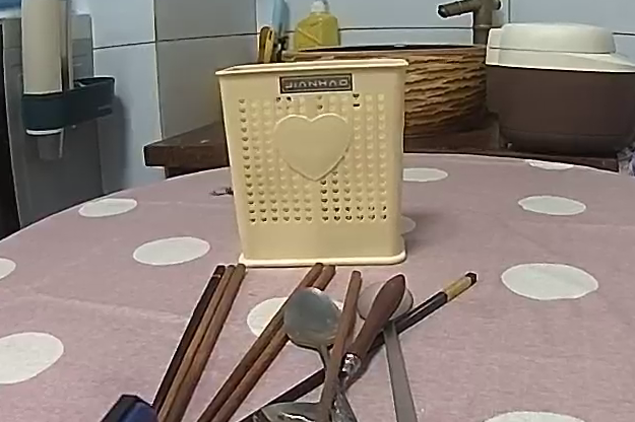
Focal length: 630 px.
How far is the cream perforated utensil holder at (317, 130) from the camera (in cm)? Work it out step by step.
Physical size: about 13.0 cm
Edges: (231, 162), (401, 162)
Size in the image = 401 - 231 = 170 px
Distance from the camera = focal length * physical size / size in the image = 630 * 13.0 / 170 = 48.2 cm
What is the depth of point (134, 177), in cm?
114.2
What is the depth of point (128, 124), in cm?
111.0
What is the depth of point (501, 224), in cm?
58.2
